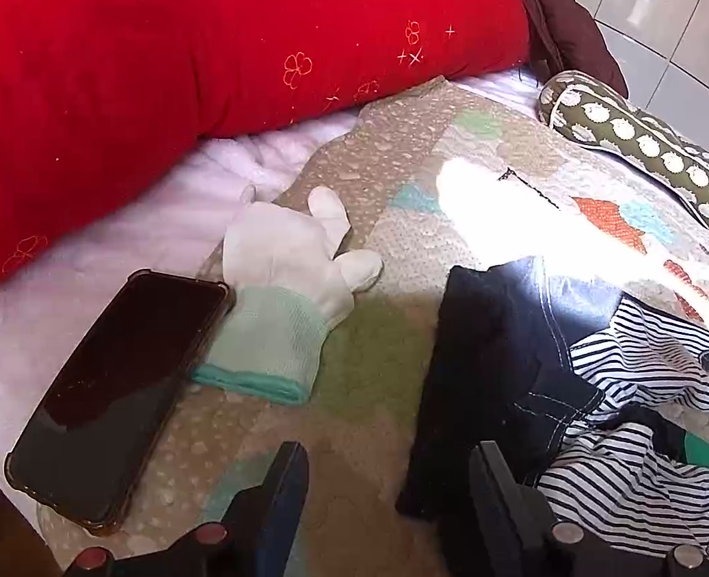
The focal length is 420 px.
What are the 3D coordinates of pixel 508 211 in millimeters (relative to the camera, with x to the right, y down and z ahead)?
(147, -78, 385)

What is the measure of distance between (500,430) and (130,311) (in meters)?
0.219

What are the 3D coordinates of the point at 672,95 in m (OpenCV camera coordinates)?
(1.484, -1.006, 1.446)

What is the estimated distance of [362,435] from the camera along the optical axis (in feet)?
0.676

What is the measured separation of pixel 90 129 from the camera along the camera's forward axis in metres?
0.212

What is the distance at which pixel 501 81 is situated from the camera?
2.527 ft

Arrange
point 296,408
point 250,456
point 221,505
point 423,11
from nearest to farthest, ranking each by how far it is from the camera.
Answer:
point 221,505 < point 250,456 < point 296,408 < point 423,11

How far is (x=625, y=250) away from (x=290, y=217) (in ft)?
1.147

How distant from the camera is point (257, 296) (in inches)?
9.48

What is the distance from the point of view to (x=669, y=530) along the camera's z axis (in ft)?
0.571

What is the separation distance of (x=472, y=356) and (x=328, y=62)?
30.4 cm

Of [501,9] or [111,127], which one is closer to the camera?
[111,127]

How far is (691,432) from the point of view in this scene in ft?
0.744

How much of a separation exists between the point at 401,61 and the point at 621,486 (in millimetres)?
462

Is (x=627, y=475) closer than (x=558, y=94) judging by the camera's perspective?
Yes

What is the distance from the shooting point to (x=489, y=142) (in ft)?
1.611

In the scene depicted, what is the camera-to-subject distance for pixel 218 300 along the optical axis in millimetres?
237

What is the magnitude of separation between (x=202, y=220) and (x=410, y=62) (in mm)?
315

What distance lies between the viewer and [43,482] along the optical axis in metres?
0.140

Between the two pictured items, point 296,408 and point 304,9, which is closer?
point 296,408

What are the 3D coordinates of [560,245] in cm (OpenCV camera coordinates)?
(19.3, -4.5, 36.5)

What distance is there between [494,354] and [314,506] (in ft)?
0.420

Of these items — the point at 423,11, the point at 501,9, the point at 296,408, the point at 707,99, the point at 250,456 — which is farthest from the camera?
the point at 707,99
